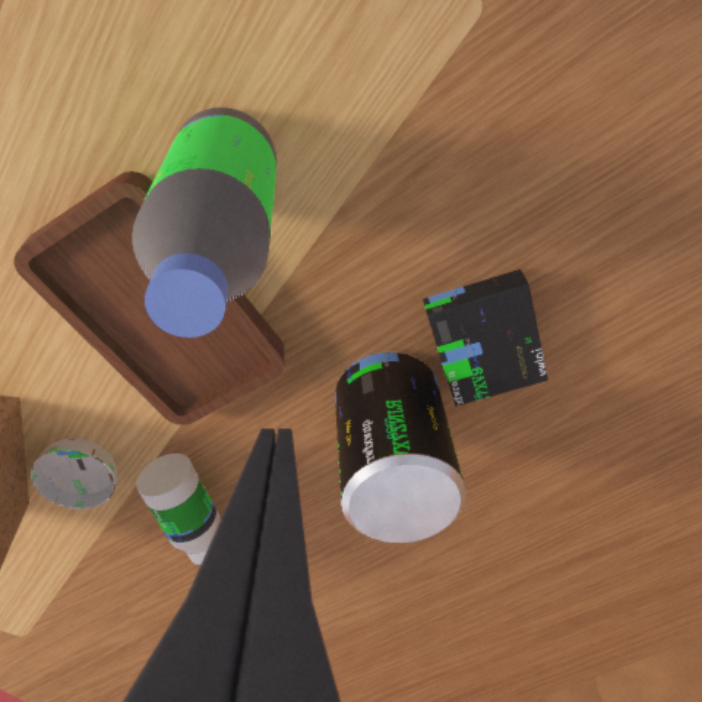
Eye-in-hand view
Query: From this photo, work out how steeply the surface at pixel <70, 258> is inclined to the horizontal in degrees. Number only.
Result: 0
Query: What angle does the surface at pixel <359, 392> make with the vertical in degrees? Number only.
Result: 0
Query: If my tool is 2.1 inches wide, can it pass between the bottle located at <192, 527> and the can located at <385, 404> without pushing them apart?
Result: yes
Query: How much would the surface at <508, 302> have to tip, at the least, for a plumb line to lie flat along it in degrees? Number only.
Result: 90
